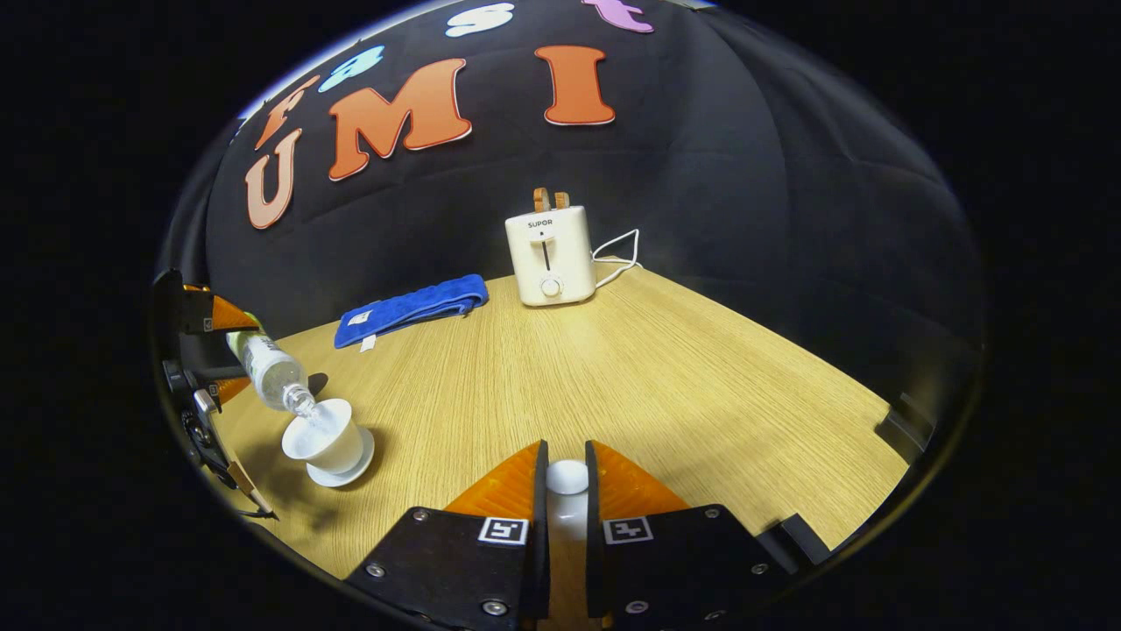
Question: Of the cream toaster seen at 550,254 and the white teacup lid seen at 567,480, which lies nearer to the camera?
Answer: The white teacup lid.

Question: If you measured straight from the folded blue towel seen at 412,308 to the wooden table seen at 666,386 with a ruler, what would you get?
Answer: ~19.2 inches.

Question: For the cream toaster seen at 550,254, is its width over 10 inches?
Answer: No.

Question: Identify whichever of the folded blue towel seen at 412,308 and the wooden table seen at 666,386 lies farther from the camera.
Answer: The folded blue towel.

